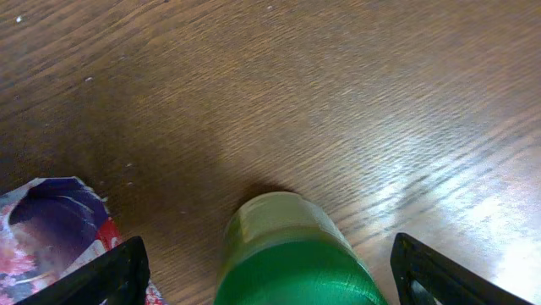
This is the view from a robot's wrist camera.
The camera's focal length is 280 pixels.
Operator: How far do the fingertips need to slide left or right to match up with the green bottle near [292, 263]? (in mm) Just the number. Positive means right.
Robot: 7
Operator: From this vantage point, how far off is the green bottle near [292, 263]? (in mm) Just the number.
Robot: 84
